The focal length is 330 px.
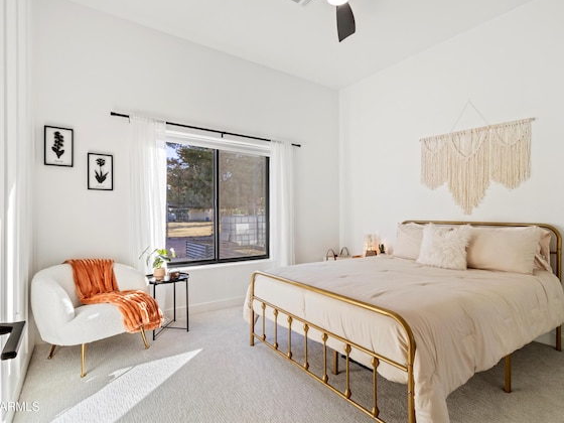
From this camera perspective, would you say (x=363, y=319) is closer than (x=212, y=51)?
Yes

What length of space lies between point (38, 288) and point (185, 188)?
1.85 m

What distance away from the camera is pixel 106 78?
332cm

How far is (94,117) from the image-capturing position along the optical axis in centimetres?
325

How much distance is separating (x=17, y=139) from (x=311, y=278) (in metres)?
2.25

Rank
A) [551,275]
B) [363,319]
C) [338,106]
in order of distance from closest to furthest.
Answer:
[363,319] → [551,275] → [338,106]

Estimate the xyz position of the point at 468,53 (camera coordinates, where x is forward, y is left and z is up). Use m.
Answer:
(3.55, -2.07, 1.74)

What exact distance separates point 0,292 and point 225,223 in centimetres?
273

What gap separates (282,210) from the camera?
4486 millimetres

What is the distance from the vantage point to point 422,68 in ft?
13.2

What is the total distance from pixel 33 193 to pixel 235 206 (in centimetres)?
214

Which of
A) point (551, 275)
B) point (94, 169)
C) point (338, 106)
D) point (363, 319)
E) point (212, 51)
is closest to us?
point (363, 319)

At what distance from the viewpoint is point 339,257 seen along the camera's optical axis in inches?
192

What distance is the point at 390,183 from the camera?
4.40 metres

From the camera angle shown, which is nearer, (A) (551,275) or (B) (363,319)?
(B) (363,319)

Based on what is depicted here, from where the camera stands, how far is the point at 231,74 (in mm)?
4125

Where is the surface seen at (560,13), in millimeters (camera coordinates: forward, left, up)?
(2868, -2509, 1782)

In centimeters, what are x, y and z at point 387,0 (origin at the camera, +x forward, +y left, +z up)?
(302, -98, 197)

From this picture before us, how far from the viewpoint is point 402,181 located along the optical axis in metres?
4.25

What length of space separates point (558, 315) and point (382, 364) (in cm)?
187

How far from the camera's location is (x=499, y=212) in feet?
10.8

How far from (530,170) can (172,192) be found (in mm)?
3776

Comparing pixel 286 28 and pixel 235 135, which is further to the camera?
pixel 235 135
